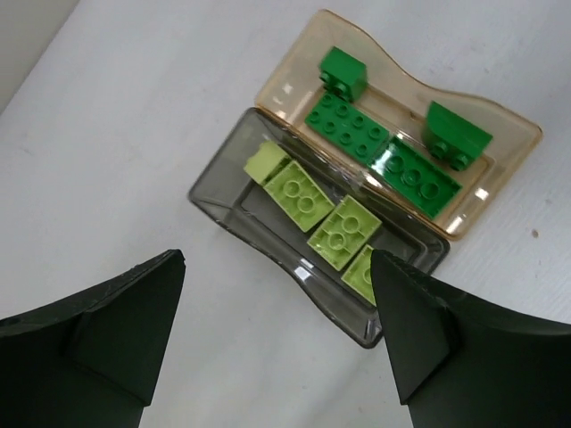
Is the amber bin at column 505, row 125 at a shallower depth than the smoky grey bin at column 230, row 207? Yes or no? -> yes
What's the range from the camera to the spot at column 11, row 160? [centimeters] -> roughly 38.1 centimeters
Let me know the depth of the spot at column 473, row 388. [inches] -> roughly 2.7 inches
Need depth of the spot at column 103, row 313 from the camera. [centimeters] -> roughly 8.8 centimeters
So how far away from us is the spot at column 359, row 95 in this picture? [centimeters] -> roughly 27.7 centimeters
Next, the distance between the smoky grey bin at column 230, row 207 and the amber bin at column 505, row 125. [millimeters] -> roughly 207 millimeters
